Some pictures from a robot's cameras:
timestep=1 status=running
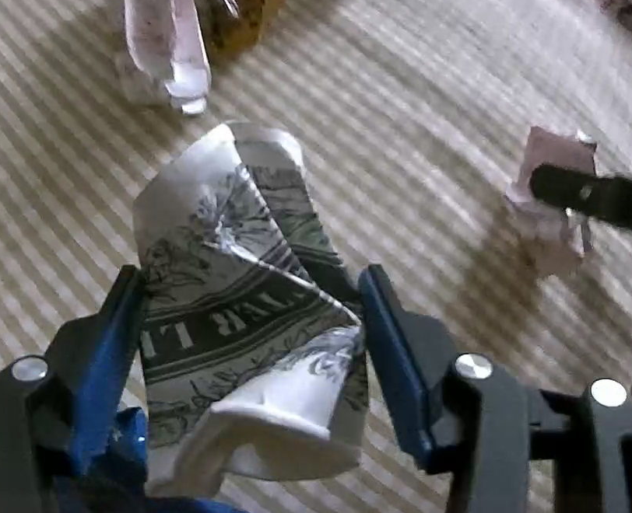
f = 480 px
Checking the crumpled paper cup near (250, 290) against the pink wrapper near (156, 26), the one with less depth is the crumpled paper cup.
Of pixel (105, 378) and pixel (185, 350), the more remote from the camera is pixel (185, 350).
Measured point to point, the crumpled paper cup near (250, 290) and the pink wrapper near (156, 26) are 14.6 cm apart.
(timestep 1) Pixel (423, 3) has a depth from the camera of 28.1 cm.
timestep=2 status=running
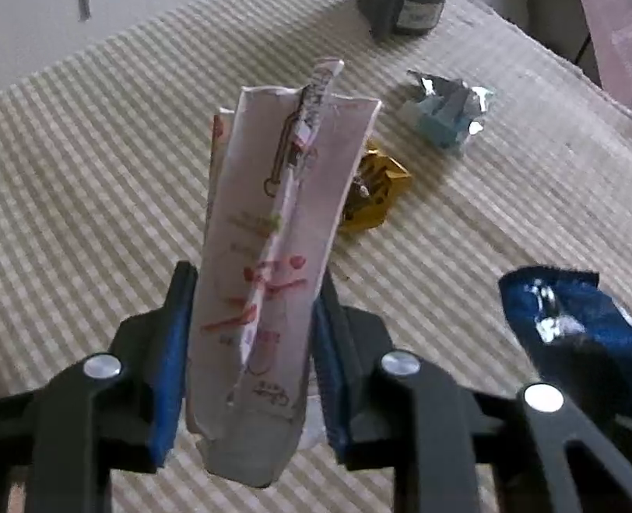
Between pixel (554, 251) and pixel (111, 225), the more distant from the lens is pixel (554, 251).
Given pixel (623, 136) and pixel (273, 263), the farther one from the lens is pixel (623, 136).
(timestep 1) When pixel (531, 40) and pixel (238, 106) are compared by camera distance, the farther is pixel (531, 40).
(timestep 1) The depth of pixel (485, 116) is 25.9 cm.
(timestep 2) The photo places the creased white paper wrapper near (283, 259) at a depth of 10.5 cm.
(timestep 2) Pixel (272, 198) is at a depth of 10.7 cm.
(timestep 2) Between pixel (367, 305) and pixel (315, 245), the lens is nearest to pixel (315, 245).
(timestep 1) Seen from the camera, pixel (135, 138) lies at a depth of 19.9 cm.
